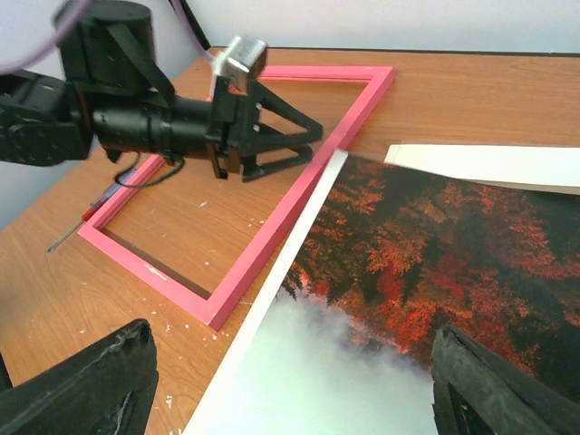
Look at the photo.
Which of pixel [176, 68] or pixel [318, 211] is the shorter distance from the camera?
pixel [318, 211]

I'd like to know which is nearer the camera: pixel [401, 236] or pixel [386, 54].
pixel [401, 236]

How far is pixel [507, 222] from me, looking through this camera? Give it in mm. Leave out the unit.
323

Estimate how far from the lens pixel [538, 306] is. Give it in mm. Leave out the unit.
273

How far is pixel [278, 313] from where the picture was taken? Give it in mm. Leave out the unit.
354

